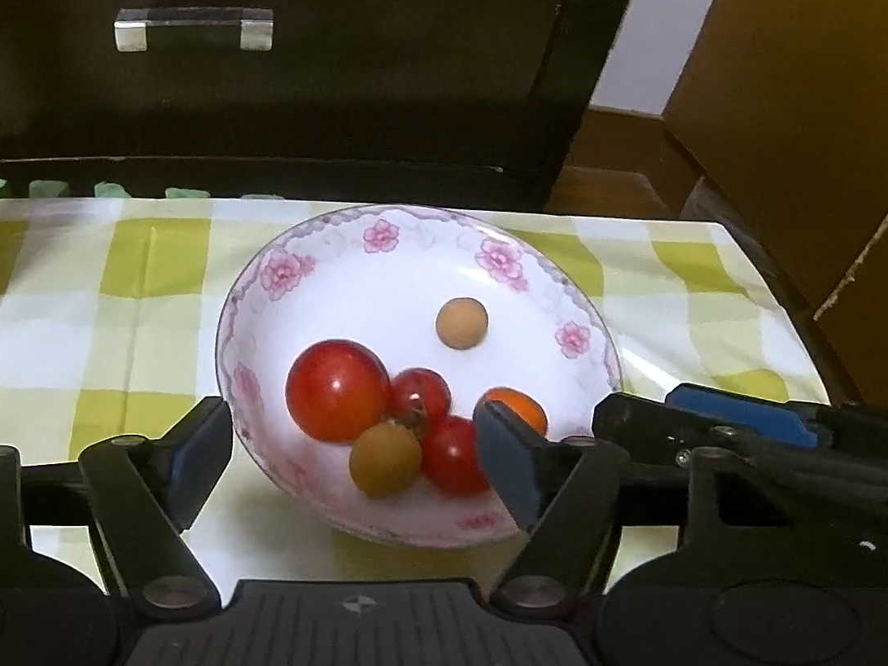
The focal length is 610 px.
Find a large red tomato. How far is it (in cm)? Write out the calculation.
Position in the image: (339, 377)
Opposite edges: (334, 442), (339, 339)
Apparent span = sqrt((339 - 334)^2 + (442 - 339)^2) = 103 px
True span: about 4.2 cm
Depth = focal length * true span / apparent span = 610 * 4.2 / 103 = 24.9 cm
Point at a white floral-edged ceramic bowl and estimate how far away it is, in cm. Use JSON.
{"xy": [366, 274], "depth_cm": 31.8}
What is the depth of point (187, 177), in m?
0.40
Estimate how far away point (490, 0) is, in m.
0.34
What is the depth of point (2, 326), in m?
0.27
